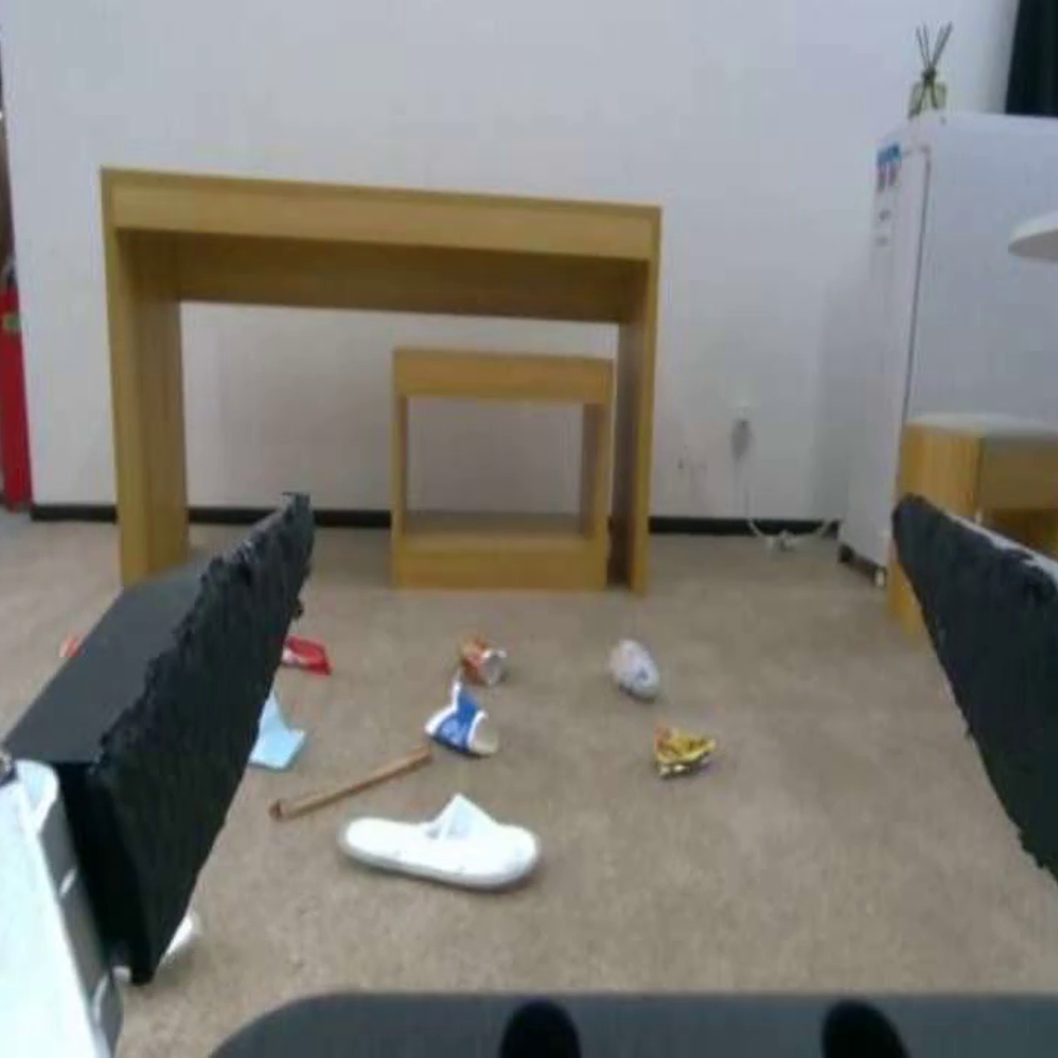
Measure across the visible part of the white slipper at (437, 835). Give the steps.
Real span ≈ 24.1 cm
Edges: (361, 818), (536, 858)
Span in pixels = √((536 - 361)² + (858 - 818)²) = 180 px
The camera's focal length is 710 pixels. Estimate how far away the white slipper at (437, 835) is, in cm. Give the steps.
Distance from the camera = focal length · real span / span in pixels = 710 · 24.1 / 180 = 95.1 cm
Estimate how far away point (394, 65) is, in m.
2.200
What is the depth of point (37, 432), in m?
2.199
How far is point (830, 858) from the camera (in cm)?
95.5
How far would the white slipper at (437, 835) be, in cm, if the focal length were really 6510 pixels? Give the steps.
Distance from the camera = focal length · real span / span in pixels = 6510 · 24.1 / 180 = 871.6 cm
